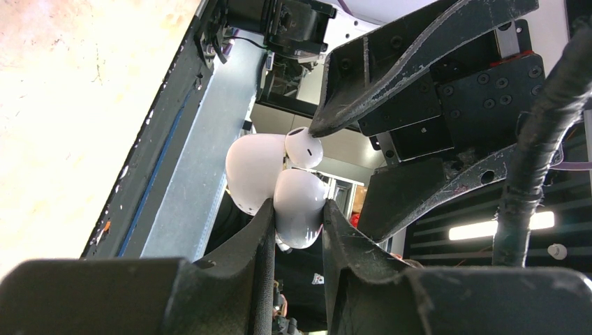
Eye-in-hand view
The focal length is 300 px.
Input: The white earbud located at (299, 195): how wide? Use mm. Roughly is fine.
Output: Approx. 20mm
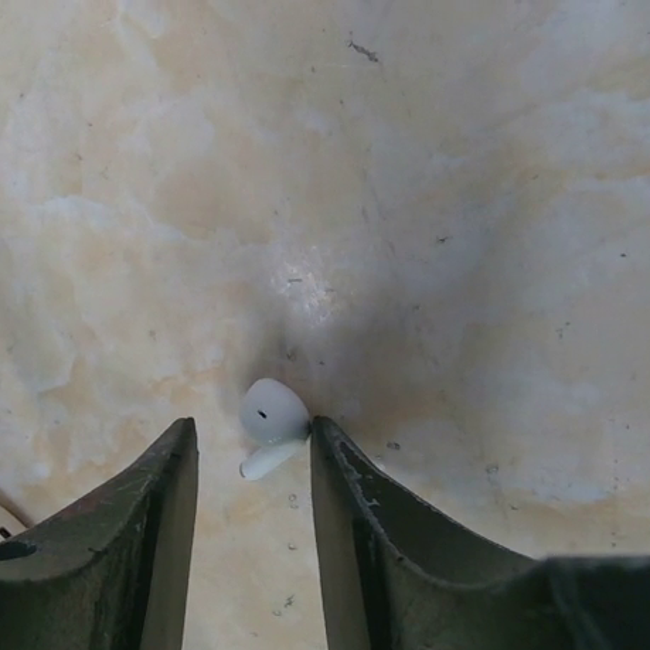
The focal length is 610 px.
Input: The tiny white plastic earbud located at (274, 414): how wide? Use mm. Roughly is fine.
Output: Approx. 18mm
